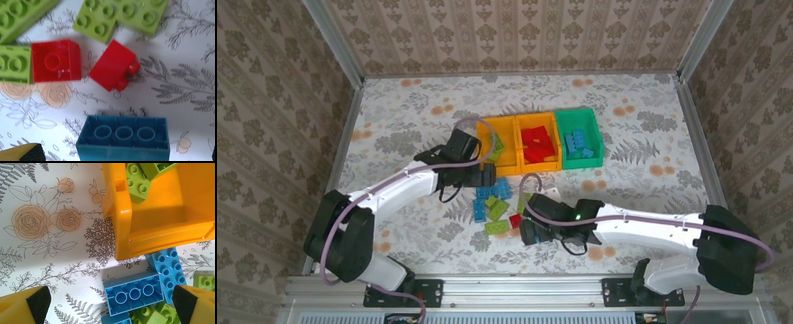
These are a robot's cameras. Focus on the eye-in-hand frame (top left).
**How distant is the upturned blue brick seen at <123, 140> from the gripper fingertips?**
The upturned blue brick seen at <123, 140> is 2.7 centimeters away.

